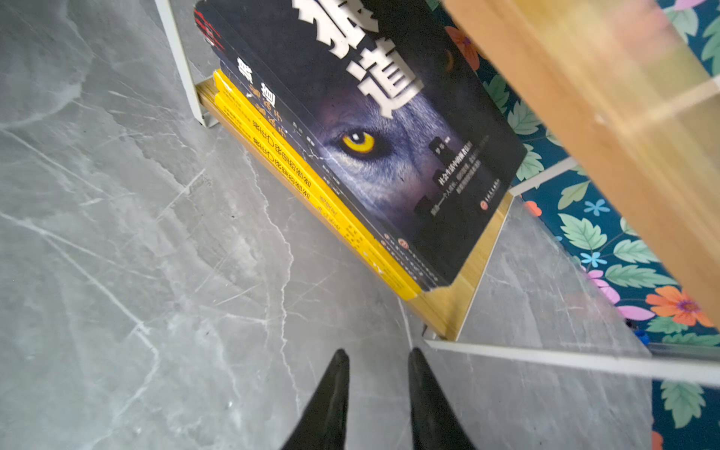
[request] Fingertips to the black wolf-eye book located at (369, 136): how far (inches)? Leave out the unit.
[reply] 4.8
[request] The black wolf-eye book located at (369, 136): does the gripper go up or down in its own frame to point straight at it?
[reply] up
